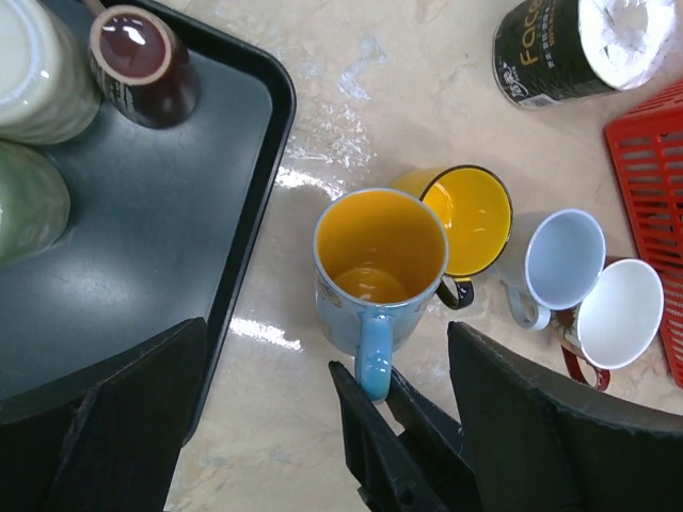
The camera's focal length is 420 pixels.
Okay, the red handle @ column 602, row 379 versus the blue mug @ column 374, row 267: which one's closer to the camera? The blue mug is nearer the lens.
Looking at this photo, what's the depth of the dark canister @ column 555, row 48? Approximately 12.9 inches.
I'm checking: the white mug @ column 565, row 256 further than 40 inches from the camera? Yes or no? No.
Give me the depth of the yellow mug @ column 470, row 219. Maybe 14.7 inches.
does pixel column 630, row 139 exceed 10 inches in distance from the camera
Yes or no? Yes.
